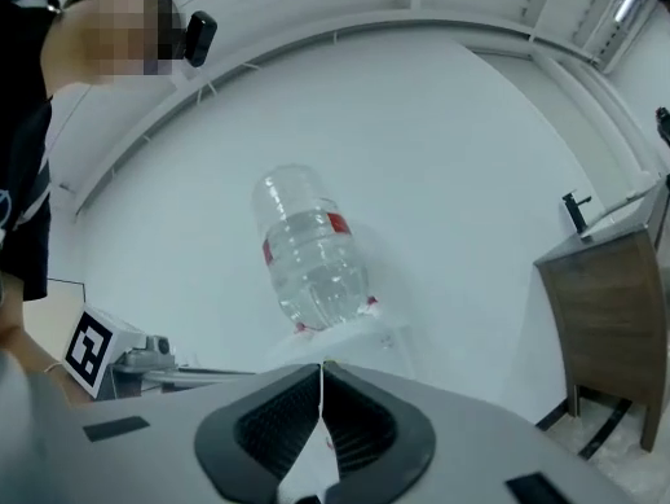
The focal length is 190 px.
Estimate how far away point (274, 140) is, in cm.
88.3
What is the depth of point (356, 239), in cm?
71.1
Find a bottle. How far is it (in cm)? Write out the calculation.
Location: (313, 259)
Opposite edges: (265, 260), (349, 230)
Span in the image = √((349 - 265)² + (260 - 230)²) = 89 px
Physical span ≈ 21.8 cm
Distance = focal length × physical span / span in the image = 190 × 21.8 / 89 = 46.5 cm
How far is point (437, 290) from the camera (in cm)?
62.1
